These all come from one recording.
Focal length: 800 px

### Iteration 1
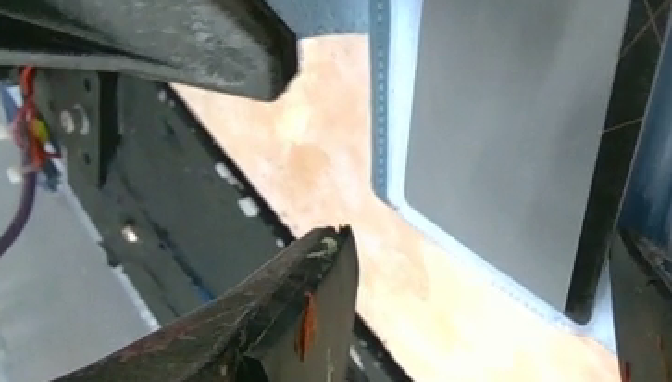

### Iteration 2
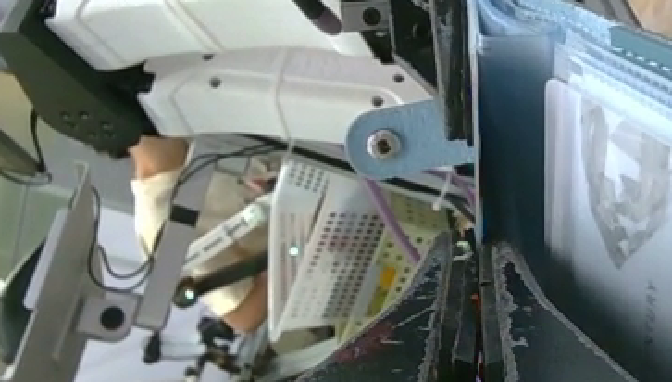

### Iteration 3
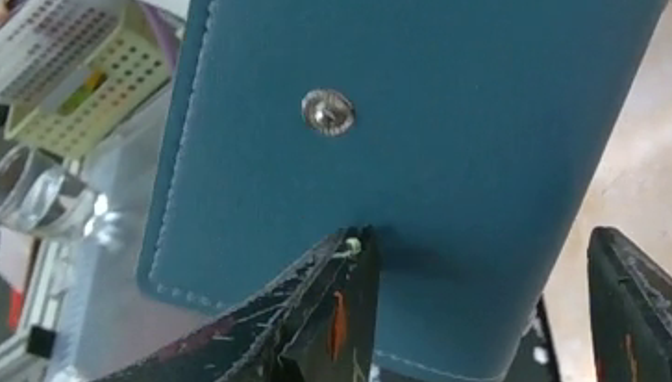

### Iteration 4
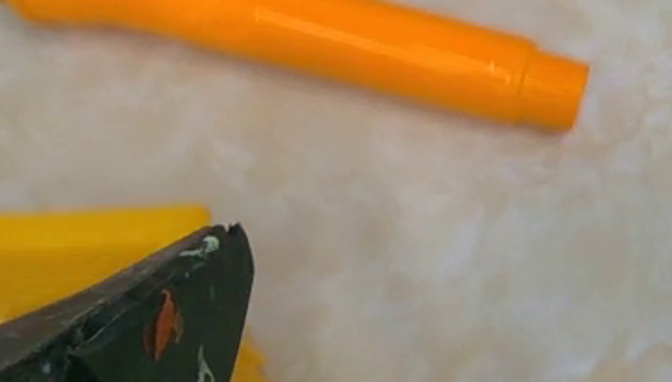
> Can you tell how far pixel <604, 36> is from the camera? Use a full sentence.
Pixel <604, 36> has a depth from the camera of 0.292 m.
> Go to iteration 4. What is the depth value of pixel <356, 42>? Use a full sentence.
The scene depth at pixel <356, 42> is 0.273 m.
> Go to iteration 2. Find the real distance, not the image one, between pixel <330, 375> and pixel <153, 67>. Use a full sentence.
The vector from pixel <330, 375> to pixel <153, 67> has a length of 0.437 m.
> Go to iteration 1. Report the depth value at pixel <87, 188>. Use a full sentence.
The depth of pixel <87, 188> is 0.402 m.
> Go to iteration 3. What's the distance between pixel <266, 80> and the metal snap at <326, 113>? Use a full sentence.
The vector from pixel <266, 80> to the metal snap at <326, 113> has a length of 0.012 m.
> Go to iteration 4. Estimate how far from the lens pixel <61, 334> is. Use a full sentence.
The picture puts pixel <61, 334> at a depth of 0.101 m.
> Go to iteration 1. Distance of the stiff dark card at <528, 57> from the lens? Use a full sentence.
The distance between the lens and the stiff dark card at <528, 57> is 0.139 m.
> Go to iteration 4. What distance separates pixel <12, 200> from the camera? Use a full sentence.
The estimated depth of pixel <12, 200> from the camera is 0.306 m.
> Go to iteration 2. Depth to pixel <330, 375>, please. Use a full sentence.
From the look of it, pixel <330, 375> is 0.084 m from the camera.
